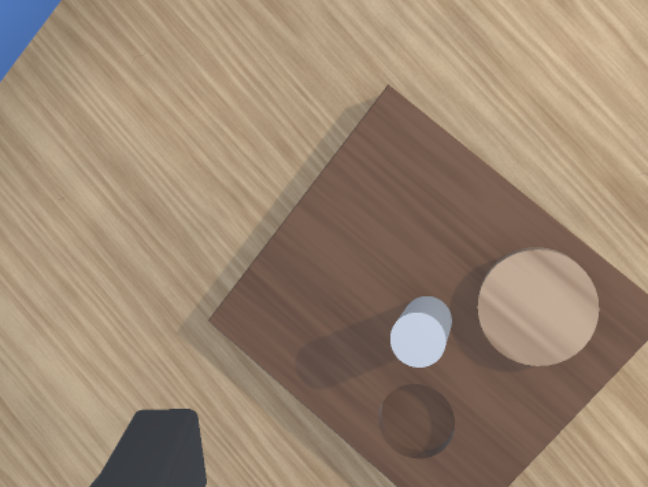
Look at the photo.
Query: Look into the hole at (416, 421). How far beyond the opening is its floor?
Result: 0.6 centimeters
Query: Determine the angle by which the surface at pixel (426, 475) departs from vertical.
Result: 90 deg
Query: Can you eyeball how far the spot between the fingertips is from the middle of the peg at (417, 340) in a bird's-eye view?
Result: 1.1 centimeters
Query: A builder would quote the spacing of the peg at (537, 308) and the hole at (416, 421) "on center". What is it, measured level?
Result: 5.1 centimeters
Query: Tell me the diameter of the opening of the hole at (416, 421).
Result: 2.3 centimeters
